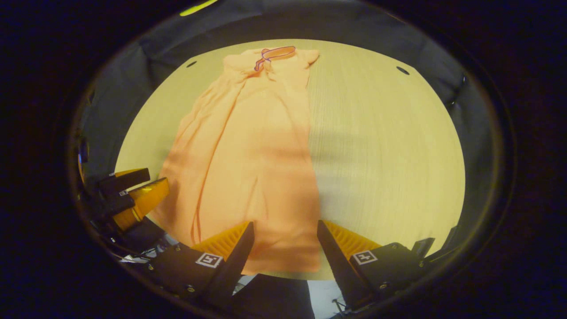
Q: I need to know which of the point at (337, 63) and the point at (184, 145) is farther from the camera.
A: the point at (337, 63)
Q: So how much further back is the point at (275, 69) than the point at (378, 178), then?
A: about 83 mm
Q: Compute the norm of the vector from the point at (353, 144) to the point at (378, 178).
A: about 64 mm
Q: the depth at the point at (323, 66)?
A: about 253 mm
Q: How far back from the lens is the point at (353, 144)?
A: about 179 mm
Q: From the viewpoint of this shot, is the point at (317, 110) under 330 mm away? True or false?
A: true
Q: What's the as-the-crow-flies distance from the point at (337, 63) to the point at (184, 145)?
A: about 401 mm
